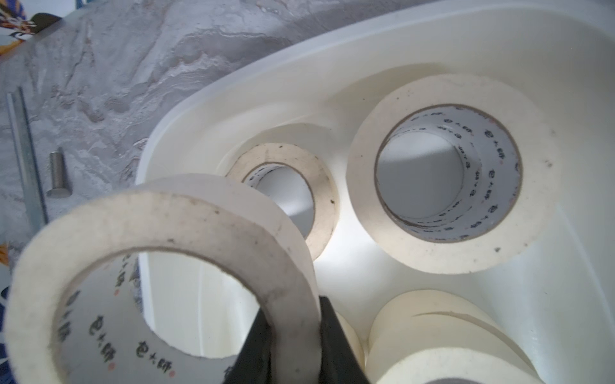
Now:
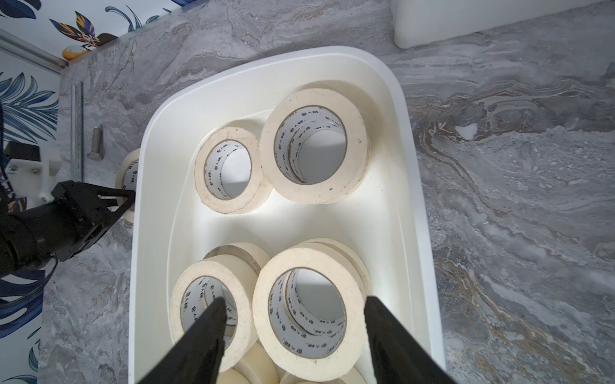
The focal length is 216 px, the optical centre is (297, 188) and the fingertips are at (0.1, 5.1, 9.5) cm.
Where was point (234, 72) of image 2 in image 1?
[288, 56]
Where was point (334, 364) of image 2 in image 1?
out of view
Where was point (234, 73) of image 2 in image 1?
[289, 59]
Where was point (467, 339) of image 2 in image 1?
out of view
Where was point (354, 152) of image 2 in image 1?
[539, 183]
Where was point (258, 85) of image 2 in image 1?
[323, 74]
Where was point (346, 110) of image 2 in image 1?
[514, 110]
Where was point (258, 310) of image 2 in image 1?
out of view
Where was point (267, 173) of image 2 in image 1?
[362, 221]
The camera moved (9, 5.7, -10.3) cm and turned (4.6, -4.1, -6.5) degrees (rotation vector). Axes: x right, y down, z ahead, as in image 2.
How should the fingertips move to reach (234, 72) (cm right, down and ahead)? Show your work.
Same point in image 1: (288, 56)
Lens distortion: small
Without the rotation = (288, 56) rotated by (-4.6, 4.1, 6.5) degrees = (317, 79)
Shift in x = 317 - 234 = 83 px
Pixels from centre = 317 - 297 = 20 px
Depth = (focal length * move right - pixels from centre * move ahead) / shift = (216 * 9 - 20 * (-10.3)) / 83 = (1944 - (-206)) / 83 = 2150 / 83 = 25.9 cm
Right of the camera ≈ -7.6 cm
Down from the camera ≈ -13.0 cm
From the fingertips = (right, down, depth) - fingertips = (-7.6, -13.0, 25.9) - (0.1, 5.1, 9.5) = (-7.7, -18.1, 16.4) cm
Between the fingers? no
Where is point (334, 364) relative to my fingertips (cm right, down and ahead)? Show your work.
Same point in image 1: out of view, so can't triangulate
Depth ≈ 20.0 cm
Right of the camera ≈ 3.4 cm
Down from the camera ≈ 15.3 cm
From the fingertips = (right, down, depth) - fingertips = (3.4, 15.3, 20.0) - (0.1, 5.1, 9.5) = (3.3, 10.2, 10.5) cm
Between the fingers? no
